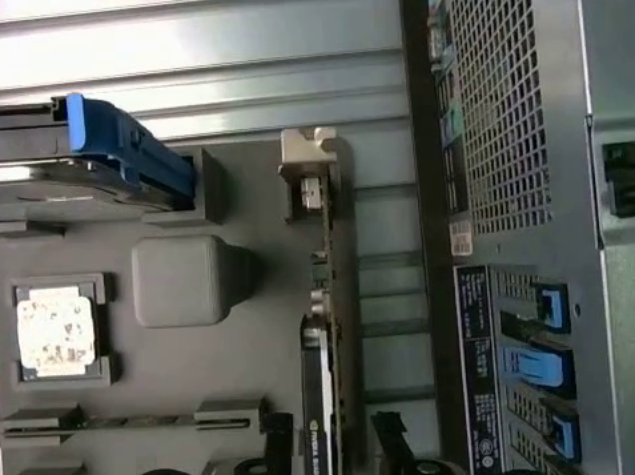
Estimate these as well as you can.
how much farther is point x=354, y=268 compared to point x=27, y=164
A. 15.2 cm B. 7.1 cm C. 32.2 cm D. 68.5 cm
A

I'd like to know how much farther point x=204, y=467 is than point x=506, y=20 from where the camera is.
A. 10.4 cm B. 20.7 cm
A

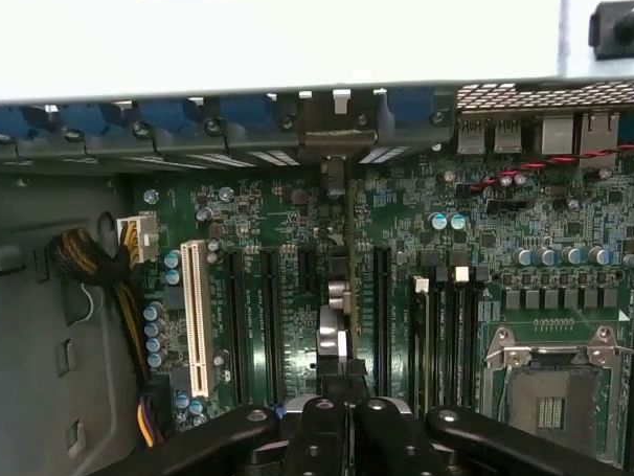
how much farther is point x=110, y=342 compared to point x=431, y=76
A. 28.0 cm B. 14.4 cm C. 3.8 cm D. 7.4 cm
B

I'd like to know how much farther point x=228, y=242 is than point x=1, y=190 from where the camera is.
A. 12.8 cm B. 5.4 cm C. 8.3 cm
C

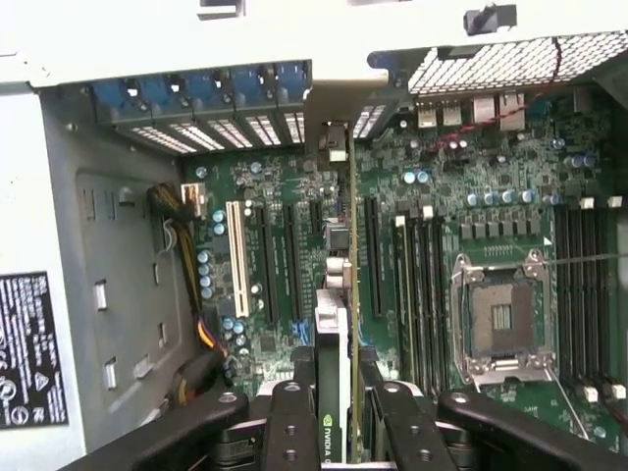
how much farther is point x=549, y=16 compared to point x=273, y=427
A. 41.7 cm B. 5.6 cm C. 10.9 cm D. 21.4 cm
B

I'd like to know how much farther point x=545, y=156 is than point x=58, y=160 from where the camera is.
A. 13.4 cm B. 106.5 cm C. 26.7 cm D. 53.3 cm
A

